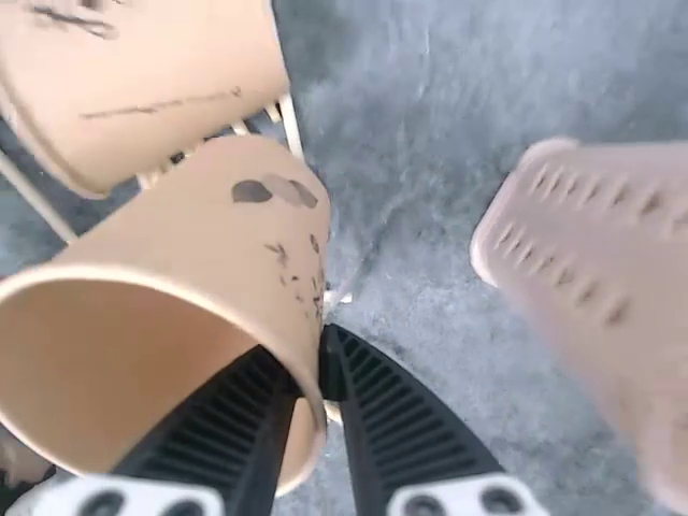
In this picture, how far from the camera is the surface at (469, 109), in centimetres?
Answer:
23.2 centimetres
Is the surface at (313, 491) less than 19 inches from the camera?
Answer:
yes
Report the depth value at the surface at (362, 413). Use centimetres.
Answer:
9.8 centimetres
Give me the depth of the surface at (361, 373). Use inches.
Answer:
4.3 inches
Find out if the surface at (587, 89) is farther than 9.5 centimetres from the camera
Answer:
yes
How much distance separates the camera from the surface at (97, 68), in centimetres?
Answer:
16.2 centimetres
